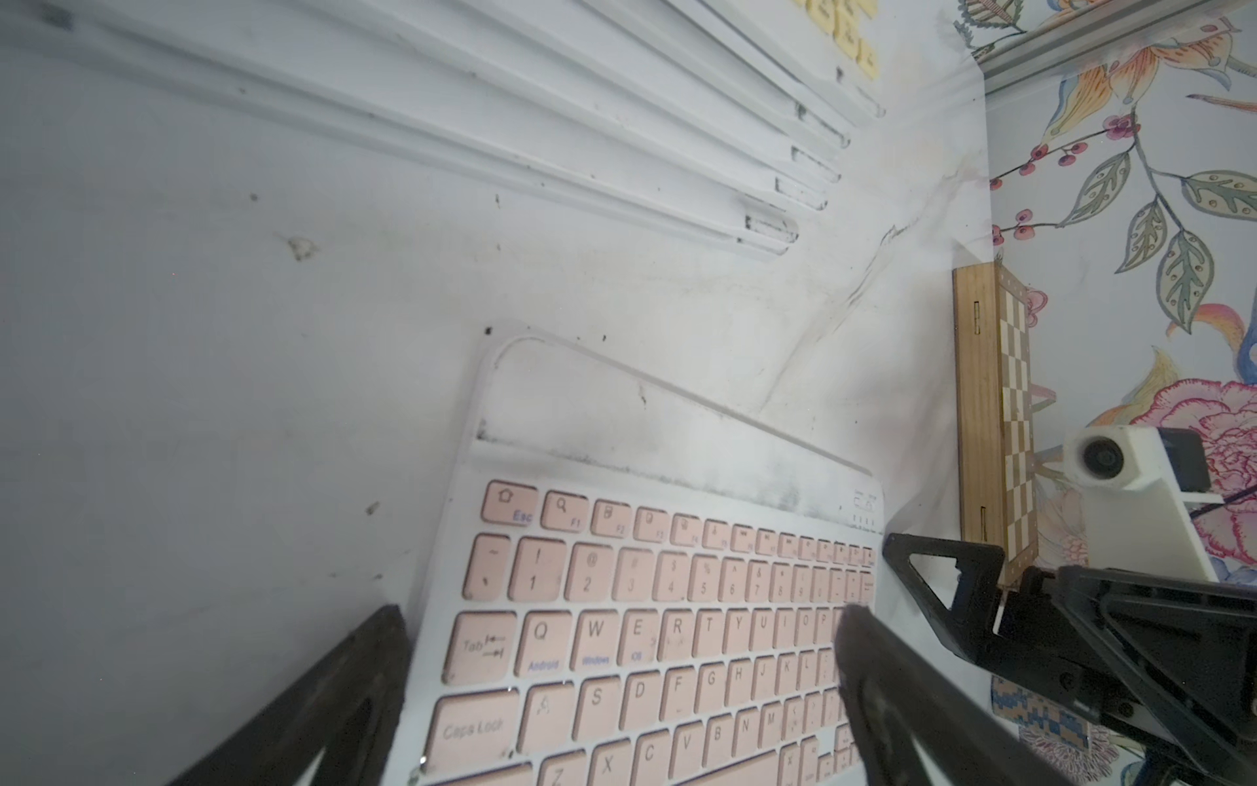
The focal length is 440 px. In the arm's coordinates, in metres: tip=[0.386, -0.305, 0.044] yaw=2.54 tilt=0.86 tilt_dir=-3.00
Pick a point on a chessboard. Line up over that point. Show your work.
Chessboard: pixel (992, 306)
Spot straight below the gripper: (553, 592)
Offset right in the image ≈ 0.390 m
Offset up in the image ≈ 0.125 m
Image right, in the arm's axes = (cos(yaw), sin(yaw)) = (cos(2.54), sin(2.54)) = (-0.824, 0.566)
Image up, in the arm's axes = (-sin(yaw), cos(yaw)) = (-0.566, -0.824)
Move = offset right × image right + offset up × image up = 0.390 × (-0.824, 0.566) + 0.125 × (-0.566, -0.824) = (-0.392, 0.118) m
Target = tip + move = (0.386, -0.305) + (-0.392, 0.118) = (-0.006, -0.187) m
Length of the move = √((-0.392)² + 0.118²) = 0.409 m
Already lined up (within 0.02 m)? 0.409 ≥ 0.02, so no
